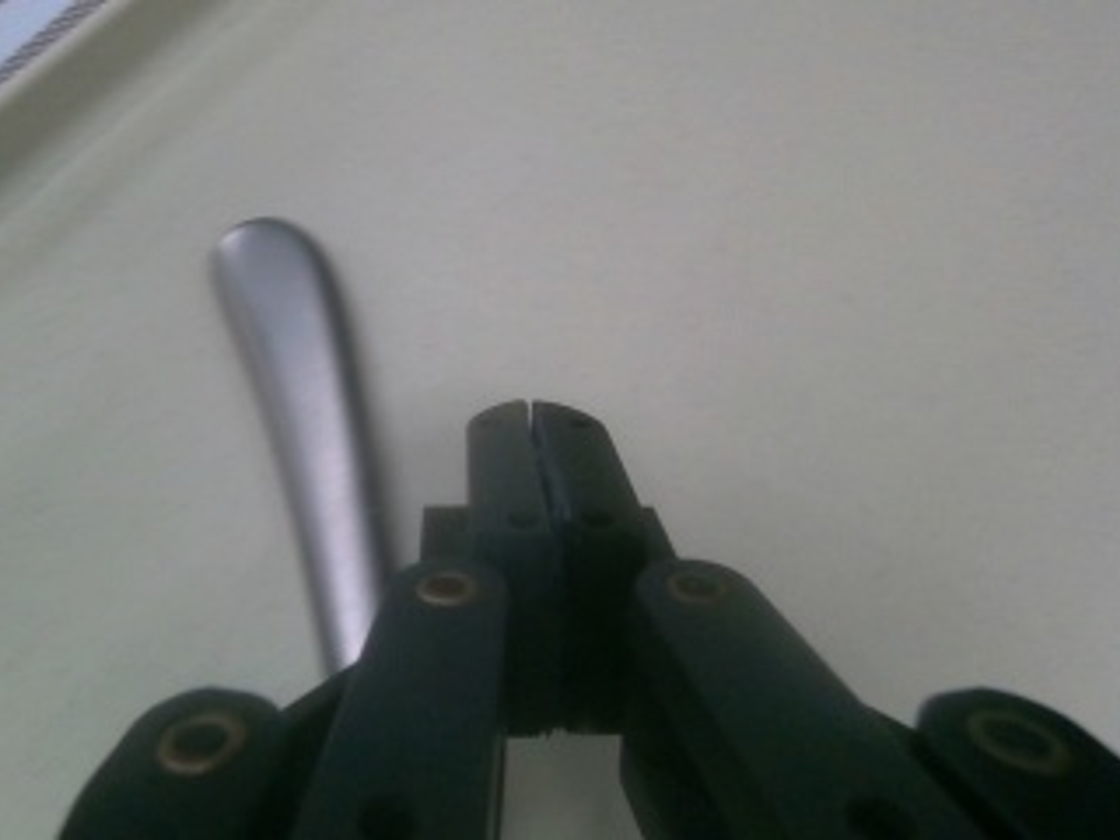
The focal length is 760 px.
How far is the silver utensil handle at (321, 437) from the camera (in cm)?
11.6
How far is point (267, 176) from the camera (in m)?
0.13
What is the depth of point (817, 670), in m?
0.06
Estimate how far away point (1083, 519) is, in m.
0.12
